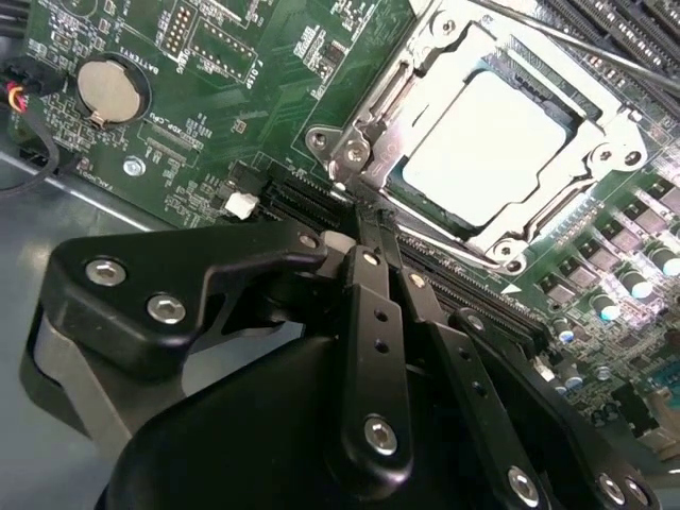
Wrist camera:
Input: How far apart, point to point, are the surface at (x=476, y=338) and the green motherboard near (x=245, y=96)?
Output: 10.5 cm
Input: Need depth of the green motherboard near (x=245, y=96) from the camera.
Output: 14.0 cm
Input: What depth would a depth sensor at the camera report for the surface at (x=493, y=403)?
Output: 8.1 cm
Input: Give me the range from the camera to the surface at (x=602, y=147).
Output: 13.7 cm
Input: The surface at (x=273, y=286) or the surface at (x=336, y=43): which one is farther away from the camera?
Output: the surface at (x=336, y=43)
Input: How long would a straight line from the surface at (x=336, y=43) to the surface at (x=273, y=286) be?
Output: 7.9 cm
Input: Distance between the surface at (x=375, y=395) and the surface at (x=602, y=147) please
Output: 12.1 cm
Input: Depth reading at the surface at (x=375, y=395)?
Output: 7.0 cm
